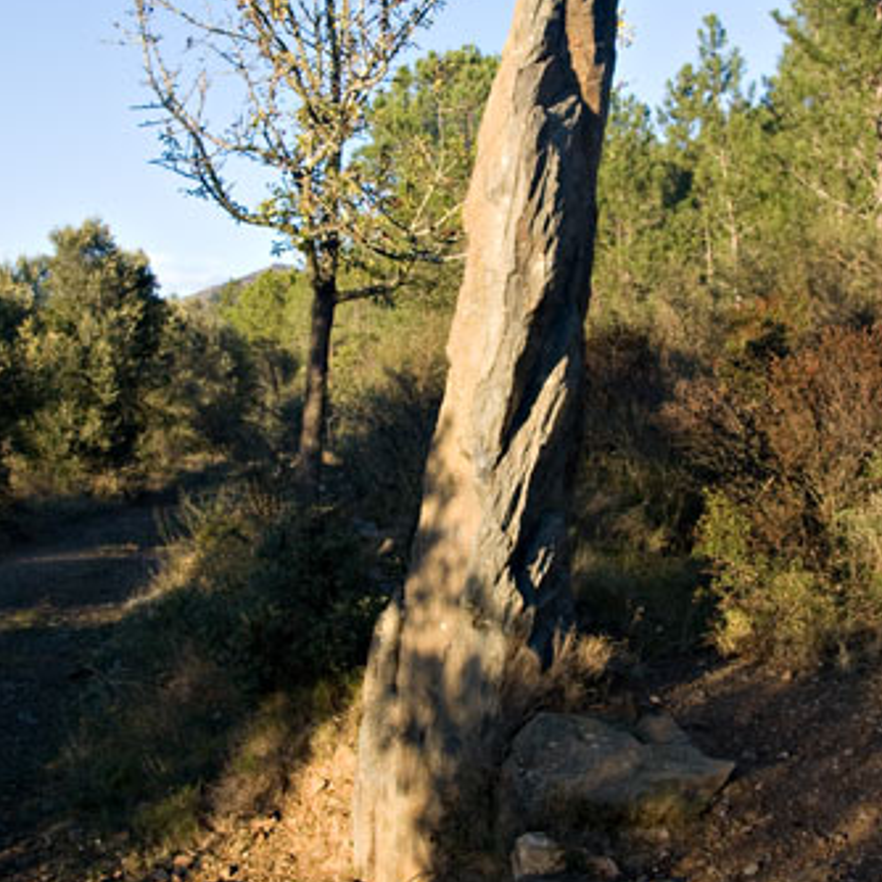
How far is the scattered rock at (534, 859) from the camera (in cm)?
635.9
